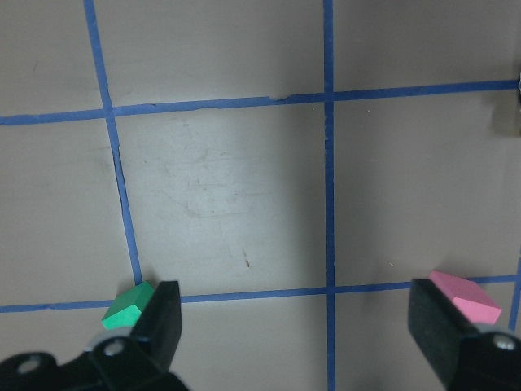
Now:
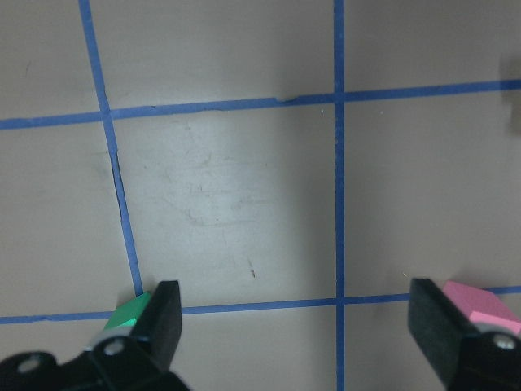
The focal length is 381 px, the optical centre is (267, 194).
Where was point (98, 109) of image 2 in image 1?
[101, 107]
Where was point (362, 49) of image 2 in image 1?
[350, 51]
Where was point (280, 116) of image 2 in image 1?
[273, 113]
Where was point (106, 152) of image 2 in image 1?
[108, 147]
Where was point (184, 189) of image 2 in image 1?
[182, 182]
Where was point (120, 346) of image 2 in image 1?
on the gripper
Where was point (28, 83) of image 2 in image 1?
[35, 81]
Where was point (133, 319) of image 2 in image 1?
[133, 308]
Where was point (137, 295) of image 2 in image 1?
[137, 284]
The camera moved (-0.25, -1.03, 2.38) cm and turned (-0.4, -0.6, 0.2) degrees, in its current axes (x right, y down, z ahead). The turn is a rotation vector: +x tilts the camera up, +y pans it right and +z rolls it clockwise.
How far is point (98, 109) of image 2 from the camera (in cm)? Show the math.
Match in image 1: (101, 107)
Lens distortion: small
Without the rotation = (101, 107) rotated by (0.4, 0.6, -0.2) degrees = (105, 105)
Shift in x = 105 - 98 = 7 px, too small to triangulate
Depth ≈ 38.8 cm
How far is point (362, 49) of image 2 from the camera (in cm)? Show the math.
Match in image 1: (350, 51)
Lens distortion: small
Without the rotation = (350, 51) rotated by (0.4, 0.6, -0.2) degrees = (354, 47)
Shift in x = 354 - 362 = -8 px, too small to triangulate
Depth ≈ 37.2 cm
